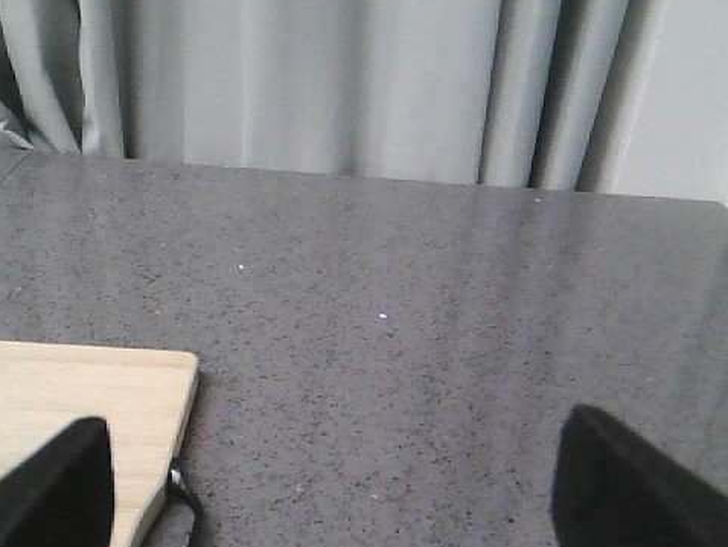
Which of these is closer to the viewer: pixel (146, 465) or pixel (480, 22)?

Pixel (146, 465).

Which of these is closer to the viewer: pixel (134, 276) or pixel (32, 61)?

Pixel (134, 276).

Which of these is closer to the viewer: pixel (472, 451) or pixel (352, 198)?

Pixel (472, 451).

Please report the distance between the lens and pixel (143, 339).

Roughly 470 mm.

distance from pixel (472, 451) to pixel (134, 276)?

Roughly 272 mm.

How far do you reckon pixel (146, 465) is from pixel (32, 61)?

Roughly 444 mm.

